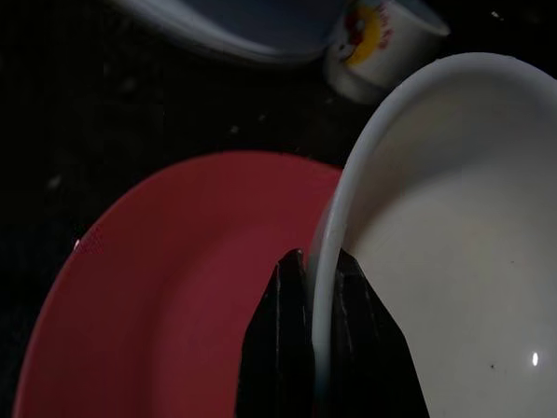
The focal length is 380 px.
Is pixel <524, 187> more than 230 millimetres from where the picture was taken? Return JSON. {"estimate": false}
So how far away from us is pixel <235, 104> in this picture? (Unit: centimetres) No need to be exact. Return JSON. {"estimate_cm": 26}
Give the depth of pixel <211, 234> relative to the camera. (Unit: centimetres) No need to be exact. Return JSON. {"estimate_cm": 18}
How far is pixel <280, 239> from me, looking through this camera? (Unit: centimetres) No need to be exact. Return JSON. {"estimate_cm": 20}
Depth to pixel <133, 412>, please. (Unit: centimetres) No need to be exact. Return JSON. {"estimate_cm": 14}
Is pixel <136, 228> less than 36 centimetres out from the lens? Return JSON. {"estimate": true}
